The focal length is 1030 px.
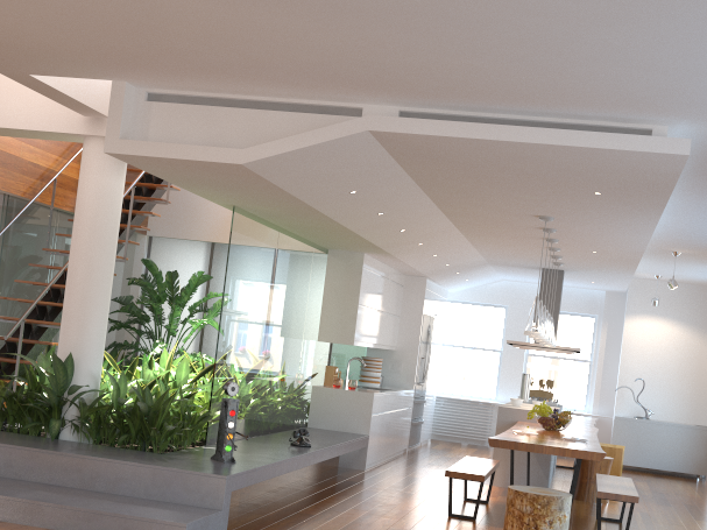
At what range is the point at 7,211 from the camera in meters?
9.52

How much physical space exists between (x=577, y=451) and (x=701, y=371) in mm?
7470

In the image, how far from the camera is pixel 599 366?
1510 centimetres

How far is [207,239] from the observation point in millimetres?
11937

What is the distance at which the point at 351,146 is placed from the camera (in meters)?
6.27

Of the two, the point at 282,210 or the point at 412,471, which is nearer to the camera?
the point at 282,210

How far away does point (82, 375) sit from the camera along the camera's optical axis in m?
7.52

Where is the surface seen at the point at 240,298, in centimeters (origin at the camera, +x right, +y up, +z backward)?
(-92, -28, -850)

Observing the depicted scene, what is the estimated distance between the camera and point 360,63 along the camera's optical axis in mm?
5301

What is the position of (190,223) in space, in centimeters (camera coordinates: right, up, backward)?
(-187, 47, -1200)

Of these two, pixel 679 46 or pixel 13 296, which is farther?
pixel 13 296

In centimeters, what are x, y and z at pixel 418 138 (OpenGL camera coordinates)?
(38, 73, -604)

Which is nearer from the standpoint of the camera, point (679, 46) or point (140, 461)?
point (679, 46)

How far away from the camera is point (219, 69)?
19.0 ft

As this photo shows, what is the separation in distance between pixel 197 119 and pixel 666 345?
994cm

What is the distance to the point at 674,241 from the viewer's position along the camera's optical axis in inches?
408

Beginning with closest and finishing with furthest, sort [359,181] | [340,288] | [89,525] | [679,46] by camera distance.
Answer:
[679,46]
[89,525]
[359,181]
[340,288]

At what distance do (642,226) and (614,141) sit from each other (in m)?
2.88

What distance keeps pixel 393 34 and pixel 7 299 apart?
6.08 meters

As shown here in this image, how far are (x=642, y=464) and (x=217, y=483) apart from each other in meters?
9.01

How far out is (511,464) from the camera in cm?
803

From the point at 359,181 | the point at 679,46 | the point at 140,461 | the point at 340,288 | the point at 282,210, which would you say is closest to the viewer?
the point at 679,46

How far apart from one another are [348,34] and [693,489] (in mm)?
9510
